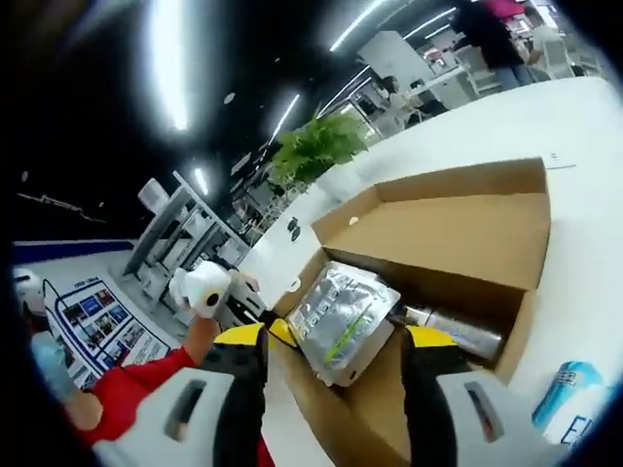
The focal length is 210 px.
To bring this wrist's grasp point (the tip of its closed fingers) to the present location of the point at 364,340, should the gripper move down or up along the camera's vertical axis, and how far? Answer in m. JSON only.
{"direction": "down", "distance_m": 0.045}

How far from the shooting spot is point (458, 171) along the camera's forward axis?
0.749 ft

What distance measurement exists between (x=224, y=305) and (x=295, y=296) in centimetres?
11.3

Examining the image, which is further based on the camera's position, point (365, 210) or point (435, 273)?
point (365, 210)

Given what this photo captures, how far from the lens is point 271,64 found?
88.84 inches

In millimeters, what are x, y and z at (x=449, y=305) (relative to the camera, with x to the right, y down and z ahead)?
(114, 64, 160)

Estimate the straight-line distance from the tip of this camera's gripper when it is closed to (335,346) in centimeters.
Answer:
9.1

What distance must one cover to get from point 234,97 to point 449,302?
352.0 centimetres

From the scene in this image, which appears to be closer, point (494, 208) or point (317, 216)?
point (494, 208)

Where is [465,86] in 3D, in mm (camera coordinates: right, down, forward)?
(1818, -1991, 1673)

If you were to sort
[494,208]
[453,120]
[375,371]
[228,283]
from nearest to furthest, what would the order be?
[494,208] → [375,371] → [228,283] → [453,120]

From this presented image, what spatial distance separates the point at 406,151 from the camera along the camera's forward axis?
704mm

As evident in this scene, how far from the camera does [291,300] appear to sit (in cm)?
30.8

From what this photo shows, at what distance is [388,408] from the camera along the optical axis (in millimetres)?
151

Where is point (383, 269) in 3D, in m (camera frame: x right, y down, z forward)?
(0.061, 0.036, 0.218)

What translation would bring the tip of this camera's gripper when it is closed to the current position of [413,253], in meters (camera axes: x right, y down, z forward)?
(0.069, -0.040, 0.053)

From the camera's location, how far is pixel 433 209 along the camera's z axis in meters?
0.246

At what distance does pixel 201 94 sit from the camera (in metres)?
1.789

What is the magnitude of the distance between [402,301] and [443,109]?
9.852ft

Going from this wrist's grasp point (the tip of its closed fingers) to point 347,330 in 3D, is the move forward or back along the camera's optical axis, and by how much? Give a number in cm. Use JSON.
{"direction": "forward", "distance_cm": 7.5}

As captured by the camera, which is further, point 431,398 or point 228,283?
point 228,283

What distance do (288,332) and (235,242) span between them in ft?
6.250

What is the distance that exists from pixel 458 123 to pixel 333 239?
65.0 centimetres

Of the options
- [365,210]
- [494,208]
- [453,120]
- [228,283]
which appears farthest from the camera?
[453,120]

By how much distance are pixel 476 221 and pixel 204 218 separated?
2.307 m

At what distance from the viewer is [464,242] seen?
153 millimetres

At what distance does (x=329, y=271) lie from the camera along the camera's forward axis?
0.989 ft
